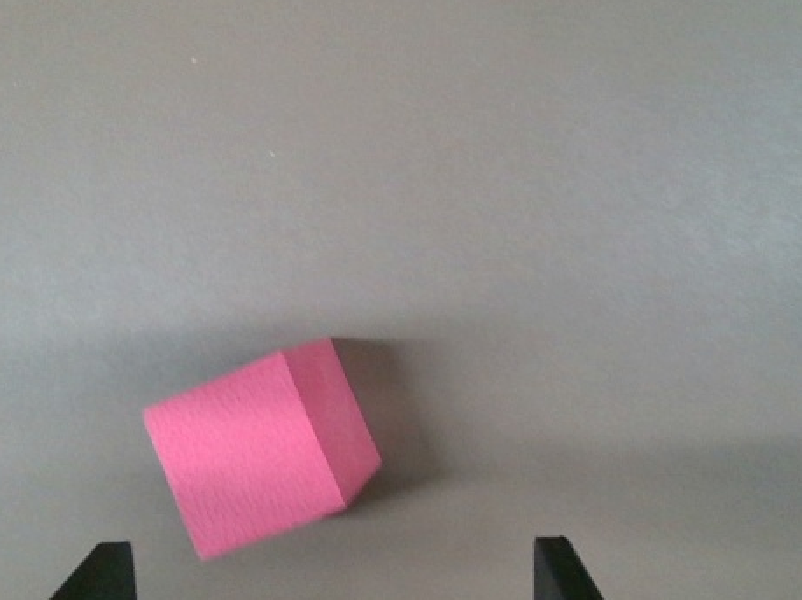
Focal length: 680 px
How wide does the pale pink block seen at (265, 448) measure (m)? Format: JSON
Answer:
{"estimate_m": 0.080}
